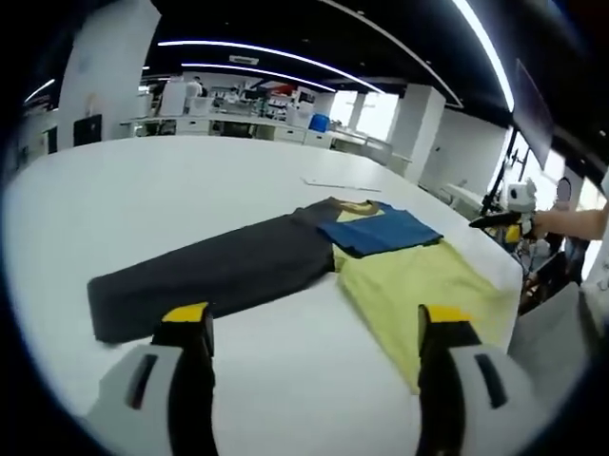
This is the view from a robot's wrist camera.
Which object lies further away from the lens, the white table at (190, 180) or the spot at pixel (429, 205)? The spot at pixel (429, 205)
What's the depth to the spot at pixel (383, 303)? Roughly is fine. 9 inches
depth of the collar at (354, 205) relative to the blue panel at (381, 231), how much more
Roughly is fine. 3 inches
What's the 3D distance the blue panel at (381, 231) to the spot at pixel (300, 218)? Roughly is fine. 6 inches
